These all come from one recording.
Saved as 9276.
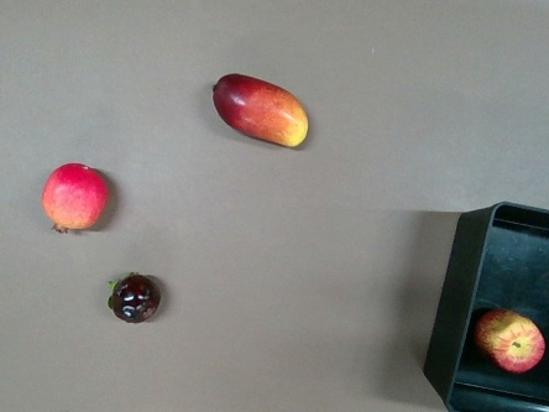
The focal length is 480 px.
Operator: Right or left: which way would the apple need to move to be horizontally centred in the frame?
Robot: left
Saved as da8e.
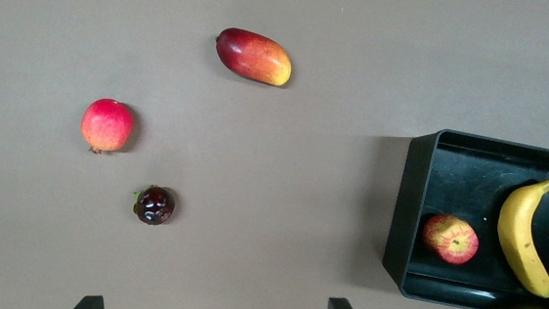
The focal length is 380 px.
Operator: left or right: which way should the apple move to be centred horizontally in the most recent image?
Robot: left
